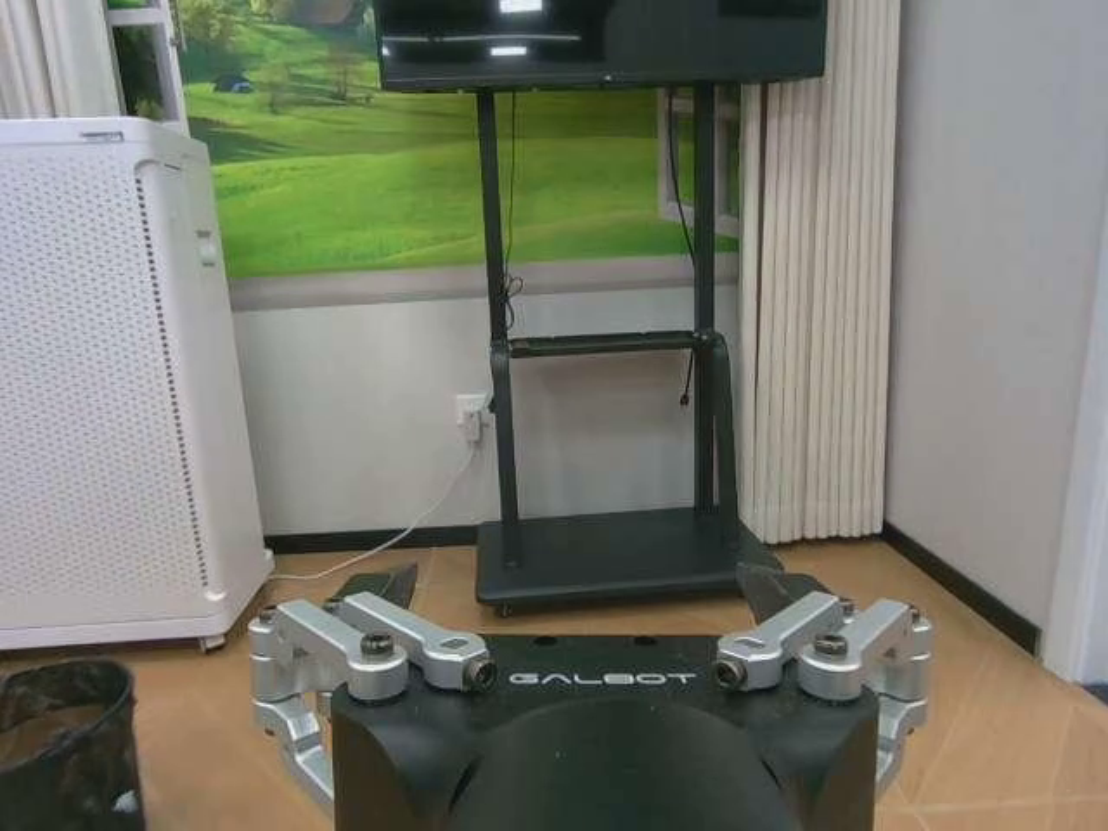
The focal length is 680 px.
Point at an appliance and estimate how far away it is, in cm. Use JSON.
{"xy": [128, 497], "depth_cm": 130.2}
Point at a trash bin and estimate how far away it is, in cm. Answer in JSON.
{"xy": [82, 769], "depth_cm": 78.9}
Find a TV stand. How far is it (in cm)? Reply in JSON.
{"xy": [667, 553], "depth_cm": 161.7}
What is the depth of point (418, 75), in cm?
138.8
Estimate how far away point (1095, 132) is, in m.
1.095
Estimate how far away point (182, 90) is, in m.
1.604
